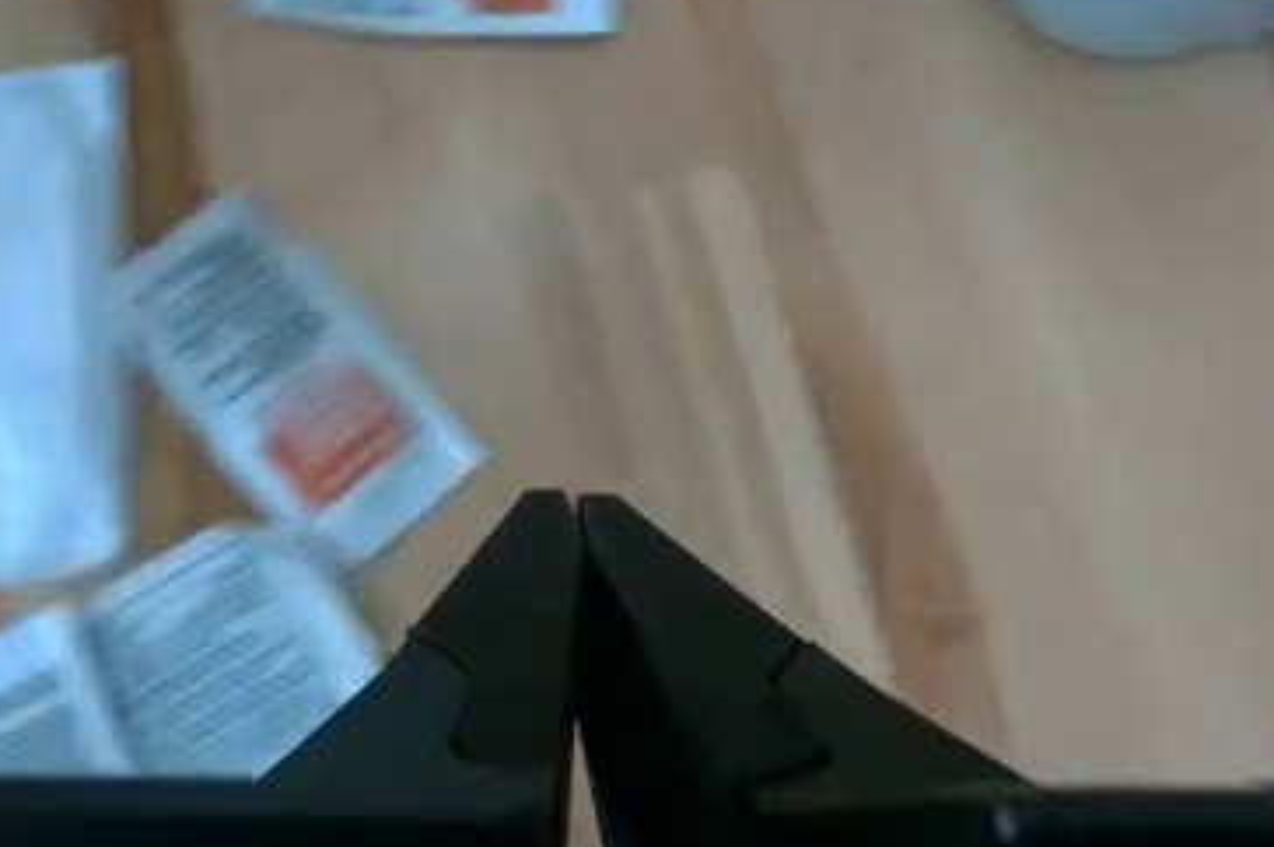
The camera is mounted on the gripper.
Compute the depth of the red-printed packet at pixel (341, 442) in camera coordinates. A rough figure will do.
18 cm

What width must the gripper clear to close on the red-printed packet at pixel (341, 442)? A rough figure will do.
3 cm

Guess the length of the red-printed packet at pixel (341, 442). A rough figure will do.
6 cm

